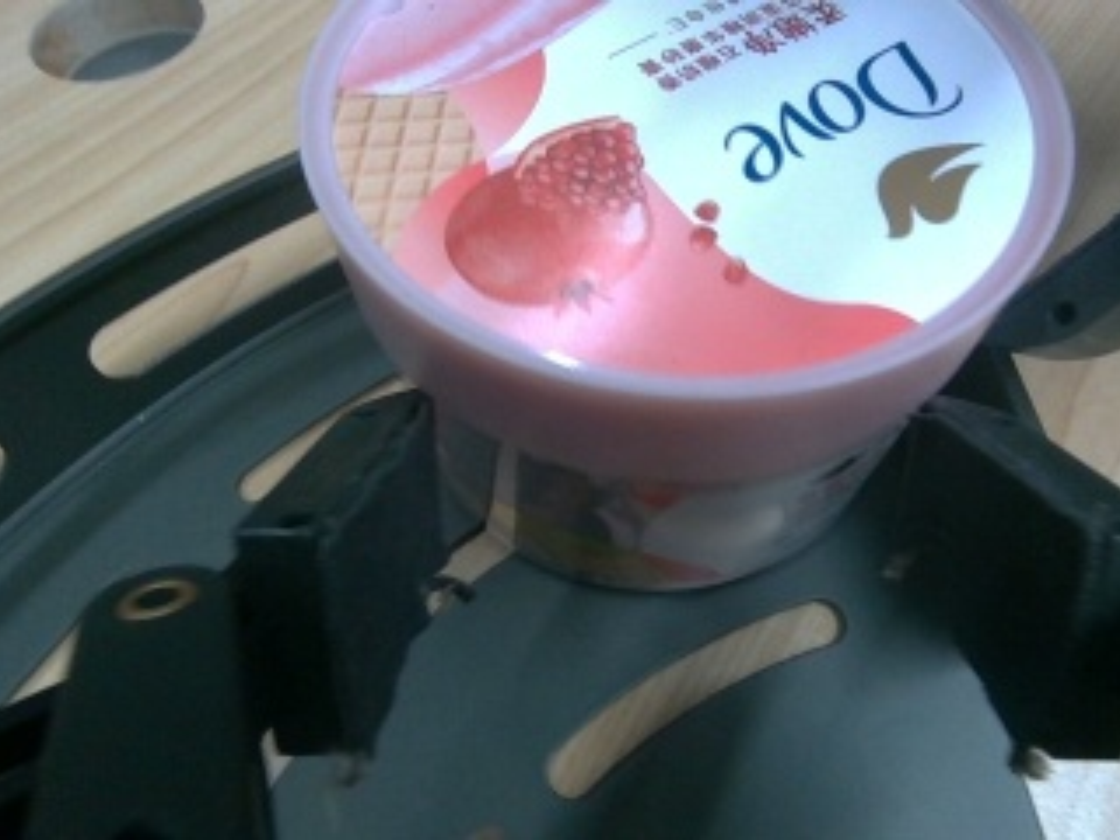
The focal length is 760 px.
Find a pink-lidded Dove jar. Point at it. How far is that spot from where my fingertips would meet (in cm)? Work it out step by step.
Where the fingertips would meet: pixel (667, 471), depth ≈ 11.4 cm
Pink-lidded Dove jar: pixel (691, 211), depth ≈ 8.8 cm
Forward = object depth − fingertip depth = 8.8 − 11.4 = -2.6 cm
Right of the fingertips ≈ 0.1 cm
Down from the fingertips ≈ -3.2 cm
Distance = √(forward² + right² + down²) = √((-2.6)² + 0.1² + (-3.2)²) = 4.1 cm
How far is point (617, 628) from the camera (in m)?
0.135
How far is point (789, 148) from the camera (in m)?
0.093
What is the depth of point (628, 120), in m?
0.095
